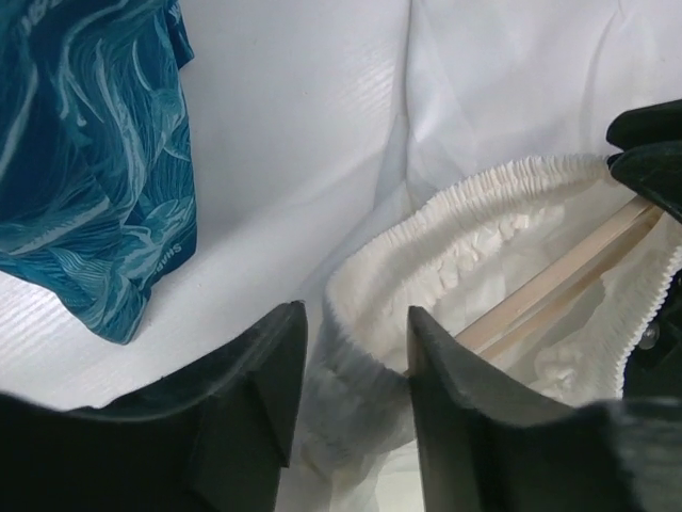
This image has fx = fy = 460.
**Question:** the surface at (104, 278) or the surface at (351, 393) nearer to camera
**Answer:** the surface at (351, 393)

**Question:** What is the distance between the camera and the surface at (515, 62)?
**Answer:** 36.4 centimetres

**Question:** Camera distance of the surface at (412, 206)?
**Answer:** 33.8 centimetres

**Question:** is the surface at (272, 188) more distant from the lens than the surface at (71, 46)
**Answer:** yes

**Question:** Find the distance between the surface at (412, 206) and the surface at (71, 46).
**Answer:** 24.9 centimetres

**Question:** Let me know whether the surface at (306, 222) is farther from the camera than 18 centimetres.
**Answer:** yes

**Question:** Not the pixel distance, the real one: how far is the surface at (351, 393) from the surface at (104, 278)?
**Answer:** 11.3 centimetres

